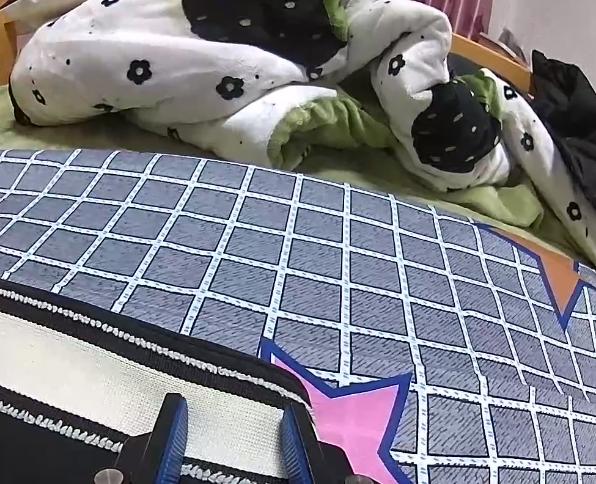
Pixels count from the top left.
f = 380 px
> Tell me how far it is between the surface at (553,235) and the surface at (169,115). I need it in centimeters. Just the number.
53.8
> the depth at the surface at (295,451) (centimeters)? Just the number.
8.8
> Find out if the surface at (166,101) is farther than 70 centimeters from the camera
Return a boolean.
False
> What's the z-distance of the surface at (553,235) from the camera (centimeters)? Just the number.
47.3
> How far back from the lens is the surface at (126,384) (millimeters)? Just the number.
96
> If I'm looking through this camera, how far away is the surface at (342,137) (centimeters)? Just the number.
42.4
